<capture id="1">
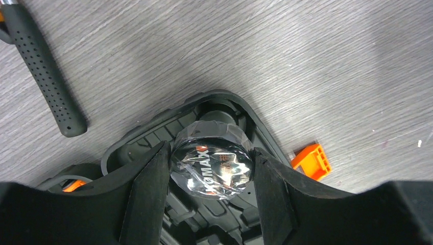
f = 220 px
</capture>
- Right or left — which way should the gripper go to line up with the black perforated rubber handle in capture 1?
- left
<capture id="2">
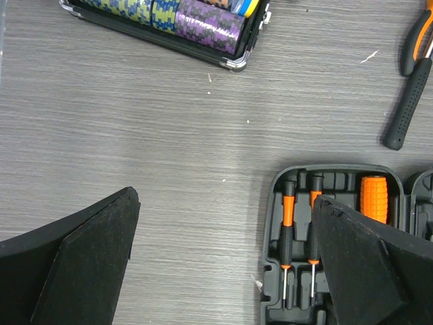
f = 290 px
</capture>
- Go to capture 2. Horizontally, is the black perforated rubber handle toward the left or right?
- right
